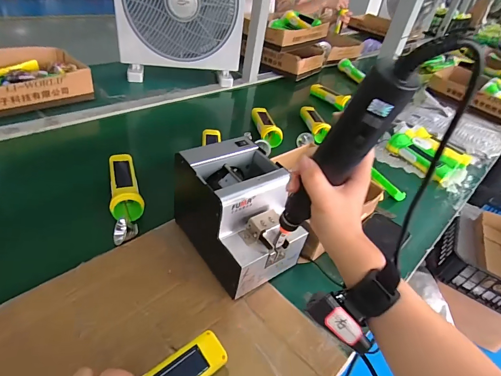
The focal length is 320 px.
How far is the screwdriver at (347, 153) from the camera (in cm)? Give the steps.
Edges: (396, 77), (282, 231)
Actual span parallel to the image plane ~ 20.1 cm
Apparent span = sqrt((396 - 282)**2 + (231 - 77)**2) = 192 px
Distance = focal length * actual span / apparent span = 320 * 20.1 / 192 = 33.5 cm
